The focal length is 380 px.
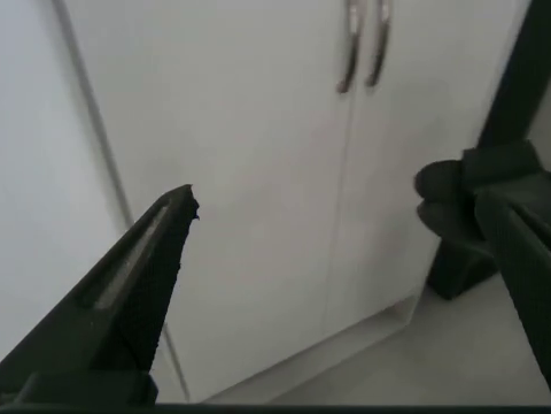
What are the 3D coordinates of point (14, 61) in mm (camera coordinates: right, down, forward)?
(-139, -78, 209)

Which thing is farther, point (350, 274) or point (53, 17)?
point (350, 274)

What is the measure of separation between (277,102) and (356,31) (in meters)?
0.092

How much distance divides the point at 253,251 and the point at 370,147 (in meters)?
0.171

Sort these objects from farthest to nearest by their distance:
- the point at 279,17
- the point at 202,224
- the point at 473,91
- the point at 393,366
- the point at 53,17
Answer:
the point at 393,366 → the point at 473,91 → the point at 202,224 → the point at 279,17 → the point at 53,17

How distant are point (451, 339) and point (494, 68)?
0.601 m

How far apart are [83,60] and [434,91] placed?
347 mm

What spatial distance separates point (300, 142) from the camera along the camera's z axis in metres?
0.352

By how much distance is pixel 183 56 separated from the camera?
0.255 meters

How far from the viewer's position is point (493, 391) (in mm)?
708

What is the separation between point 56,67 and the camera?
0.221m

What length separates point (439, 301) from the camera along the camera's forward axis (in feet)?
2.817

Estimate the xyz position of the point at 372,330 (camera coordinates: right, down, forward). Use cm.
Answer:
(21.3, 27.1, 79.8)

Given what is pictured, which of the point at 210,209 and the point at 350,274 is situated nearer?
the point at 210,209

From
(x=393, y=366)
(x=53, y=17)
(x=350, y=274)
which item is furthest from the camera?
(x=393, y=366)

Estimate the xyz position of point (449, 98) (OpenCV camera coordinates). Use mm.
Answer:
(207, -130, 426)

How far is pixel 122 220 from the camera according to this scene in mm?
298

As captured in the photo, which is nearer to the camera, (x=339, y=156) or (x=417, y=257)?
(x=339, y=156)

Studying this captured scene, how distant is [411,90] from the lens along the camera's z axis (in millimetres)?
389

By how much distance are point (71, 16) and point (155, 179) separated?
118mm

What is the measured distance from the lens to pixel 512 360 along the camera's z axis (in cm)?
75.7

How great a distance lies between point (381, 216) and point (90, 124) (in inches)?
14.34

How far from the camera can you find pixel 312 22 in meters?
0.292
